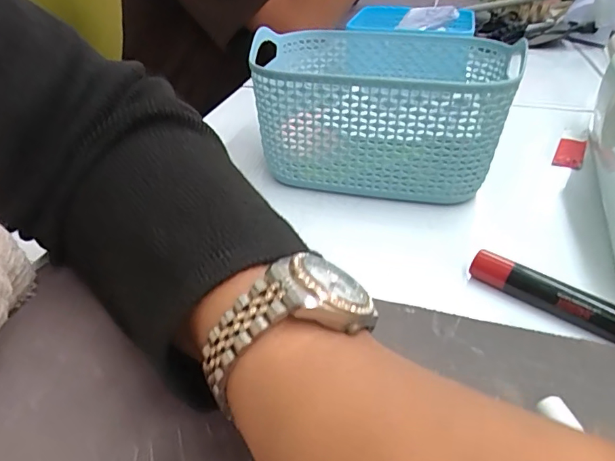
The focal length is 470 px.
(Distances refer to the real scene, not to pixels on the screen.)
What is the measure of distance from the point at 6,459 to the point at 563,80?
0.770m

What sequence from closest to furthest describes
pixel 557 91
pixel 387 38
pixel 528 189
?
pixel 387 38, pixel 528 189, pixel 557 91

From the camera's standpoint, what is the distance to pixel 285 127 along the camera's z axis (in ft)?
0.982

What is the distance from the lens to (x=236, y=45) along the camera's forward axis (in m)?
0.670

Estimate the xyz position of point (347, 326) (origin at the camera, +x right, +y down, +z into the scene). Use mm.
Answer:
(12, 28, 138)

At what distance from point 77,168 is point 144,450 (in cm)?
12.3

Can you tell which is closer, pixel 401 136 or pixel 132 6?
pixel 401 136

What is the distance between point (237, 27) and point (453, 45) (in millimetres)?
395

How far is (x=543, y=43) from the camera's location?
66.5 centimetres

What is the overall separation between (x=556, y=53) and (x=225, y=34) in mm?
465

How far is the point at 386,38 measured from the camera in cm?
35.8

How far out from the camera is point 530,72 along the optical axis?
69.1 cm

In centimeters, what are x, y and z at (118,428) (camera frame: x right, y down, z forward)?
(-7.1, 7.4, 17.6)

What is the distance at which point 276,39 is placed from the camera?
352mm

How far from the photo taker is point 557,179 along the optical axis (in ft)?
1.318

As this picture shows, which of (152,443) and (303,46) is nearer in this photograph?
(152,443)

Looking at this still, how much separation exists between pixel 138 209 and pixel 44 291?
68 millimetres

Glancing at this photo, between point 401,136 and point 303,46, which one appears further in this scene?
point 303,46

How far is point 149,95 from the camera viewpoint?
239 mm

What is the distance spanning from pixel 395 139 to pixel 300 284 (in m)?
0.175

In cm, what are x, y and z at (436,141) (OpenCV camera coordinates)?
(7.6, -5.3, 28.2)

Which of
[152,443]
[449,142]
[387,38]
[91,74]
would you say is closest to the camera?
[152,443]

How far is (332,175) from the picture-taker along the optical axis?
313mm
